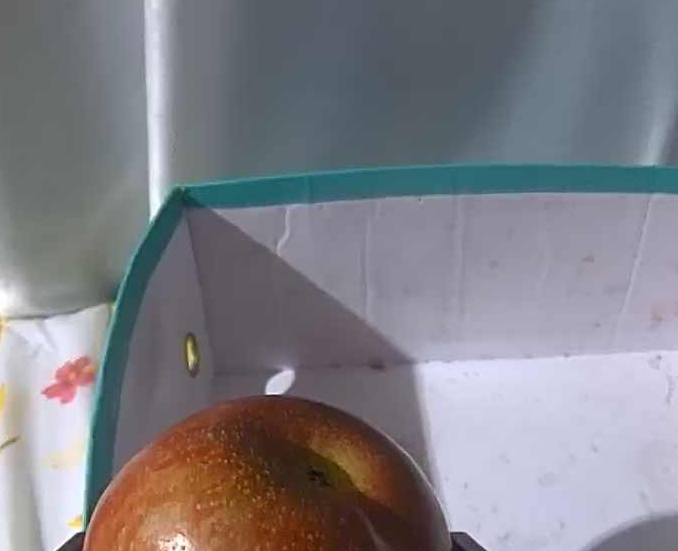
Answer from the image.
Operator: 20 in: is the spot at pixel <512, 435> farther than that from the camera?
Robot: No
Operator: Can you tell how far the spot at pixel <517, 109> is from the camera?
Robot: 16 in
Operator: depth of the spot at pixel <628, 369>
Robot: 14 in
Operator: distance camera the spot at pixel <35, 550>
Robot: 11 in
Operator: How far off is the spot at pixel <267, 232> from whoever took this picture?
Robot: 12 in
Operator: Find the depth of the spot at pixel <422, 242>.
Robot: 13 in
